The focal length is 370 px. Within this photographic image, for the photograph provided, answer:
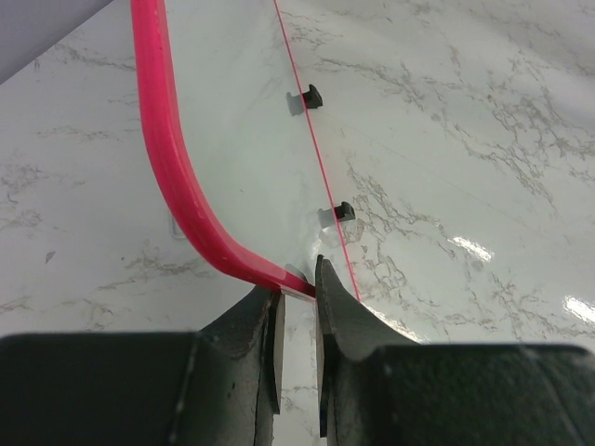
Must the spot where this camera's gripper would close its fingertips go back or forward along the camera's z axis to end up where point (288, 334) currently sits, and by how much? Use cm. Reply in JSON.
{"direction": "forward", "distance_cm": 18.4}

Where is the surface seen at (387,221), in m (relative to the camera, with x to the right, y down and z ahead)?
(0.091, -0.003, 0.393)

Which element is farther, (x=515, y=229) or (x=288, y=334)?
(x=515, y=229)

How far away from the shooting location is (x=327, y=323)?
90mm

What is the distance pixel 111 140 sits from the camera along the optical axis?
1.239 feet

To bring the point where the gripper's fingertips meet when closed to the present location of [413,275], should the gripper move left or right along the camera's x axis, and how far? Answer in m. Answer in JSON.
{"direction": "right", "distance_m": 0.116}

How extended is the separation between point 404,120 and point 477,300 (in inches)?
8.98

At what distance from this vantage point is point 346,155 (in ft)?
1.367

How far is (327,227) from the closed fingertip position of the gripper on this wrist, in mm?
235

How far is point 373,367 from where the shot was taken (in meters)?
0.043

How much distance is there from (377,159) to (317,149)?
2.81 inches

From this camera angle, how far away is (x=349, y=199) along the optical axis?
15.58 inches

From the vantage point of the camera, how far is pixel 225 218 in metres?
0.369

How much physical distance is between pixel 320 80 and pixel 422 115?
13.7 cm

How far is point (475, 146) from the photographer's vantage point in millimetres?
454

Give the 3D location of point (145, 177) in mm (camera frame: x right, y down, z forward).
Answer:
(-159, -47, 368)

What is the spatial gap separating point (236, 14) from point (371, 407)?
0.531 metres

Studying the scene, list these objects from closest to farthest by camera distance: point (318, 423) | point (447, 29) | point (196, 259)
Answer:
1. point (318, 423)
2. point (196, 259)
3. point (447, 29)

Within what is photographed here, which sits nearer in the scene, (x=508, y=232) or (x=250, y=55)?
(x=508, y=232)

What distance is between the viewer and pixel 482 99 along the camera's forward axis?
1.597ft

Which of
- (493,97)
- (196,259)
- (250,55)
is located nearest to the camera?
(196,259)

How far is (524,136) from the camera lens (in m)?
0.474

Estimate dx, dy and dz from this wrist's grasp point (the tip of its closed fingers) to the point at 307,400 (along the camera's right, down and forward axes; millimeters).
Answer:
(6, 135, 165)

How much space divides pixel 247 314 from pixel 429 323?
30.7 cm

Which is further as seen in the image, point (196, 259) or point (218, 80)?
point (218, 80)

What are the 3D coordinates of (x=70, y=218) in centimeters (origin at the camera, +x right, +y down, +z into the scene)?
(-21.9, -0.5, 34.0)

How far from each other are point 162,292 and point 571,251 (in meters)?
0.449
